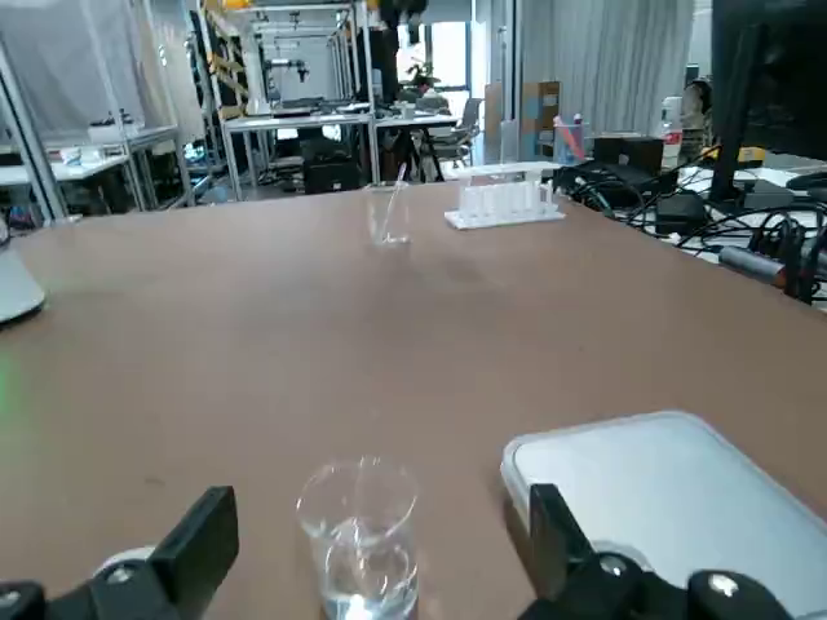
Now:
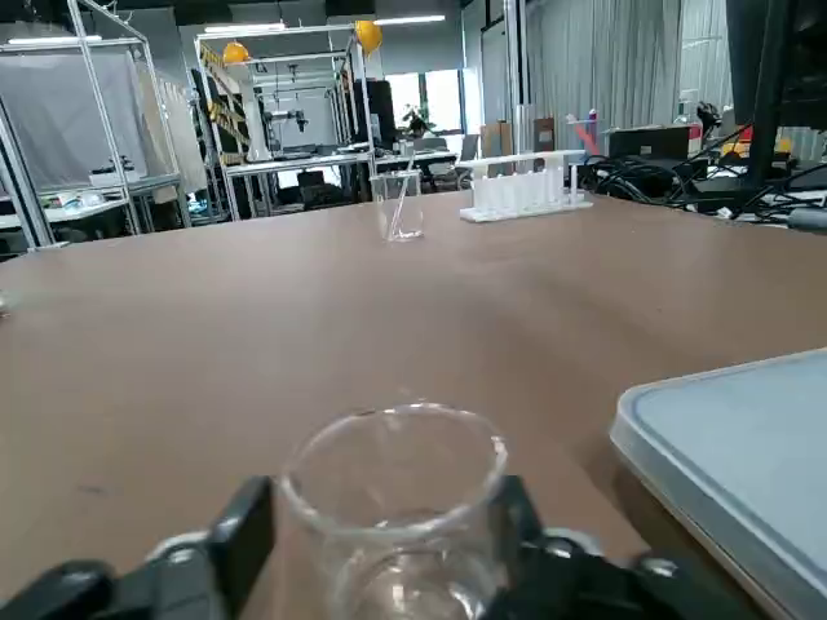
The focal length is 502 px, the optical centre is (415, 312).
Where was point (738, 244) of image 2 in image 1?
[675, 279]
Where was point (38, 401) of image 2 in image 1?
[94, 402]
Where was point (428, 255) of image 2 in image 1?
[410, 266]
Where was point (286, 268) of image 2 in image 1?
[285, 270]
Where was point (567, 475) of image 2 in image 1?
[474, 493]
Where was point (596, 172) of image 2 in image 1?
[574, 179]
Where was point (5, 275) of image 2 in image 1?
[30, 255]
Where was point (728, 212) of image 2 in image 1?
[677, 237]
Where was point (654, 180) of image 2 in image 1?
[624, 193]
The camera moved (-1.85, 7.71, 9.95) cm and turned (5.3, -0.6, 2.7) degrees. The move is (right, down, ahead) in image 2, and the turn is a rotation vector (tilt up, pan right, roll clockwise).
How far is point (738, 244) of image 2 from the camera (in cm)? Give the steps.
Same point in image 1: (675, 279)
Lens distortion: small
With the camera's turn undone = (675, 279) rotated by (-5.3, 0.6, -2.7) degrees = (680, 313)
Parallax in y = 313 - 244 = 69 px
Pixels from centre = 313 - 312 = 1 px
Depth = (focal length * move down - pixels from centre * move ahead) / parallax = (502 * 7.71 - 1 * 9.95) / 69 = (3870.42 - 9.95) / 69 = 3860.47 / 69 = 55.9 cm
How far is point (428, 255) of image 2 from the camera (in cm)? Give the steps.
Same point in image 1: (410, 266)
Lens distortion: small
With the camera's turn undone = (410, 266) rotated by (-5.3, 0.6, -2.7) degrees = (414, 313)
Parallax in y = 313 - 255 = 58 px
Pixels from centre = 313 - 312 = 1 px
Depth = (focal length * move down - pixels from centre * move ahead) / parallax = (502 * 7.71 - 1 * 9.95) / 58 = (3870.42 - 9.95) / 58 = 3860.47 / 58 = 66.6 cm
